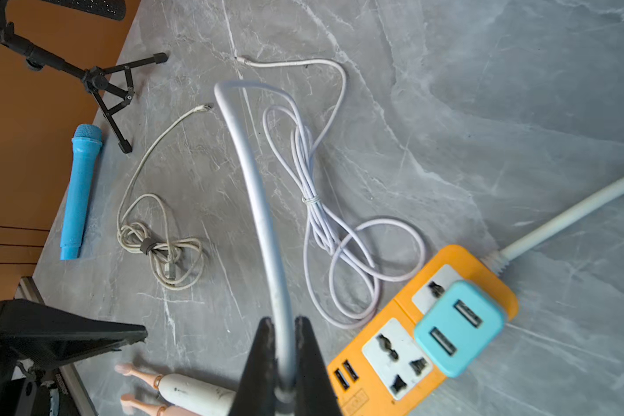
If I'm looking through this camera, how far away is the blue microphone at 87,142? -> 556 mm
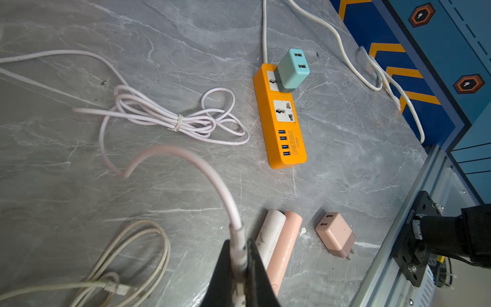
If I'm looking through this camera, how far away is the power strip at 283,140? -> 252 mm
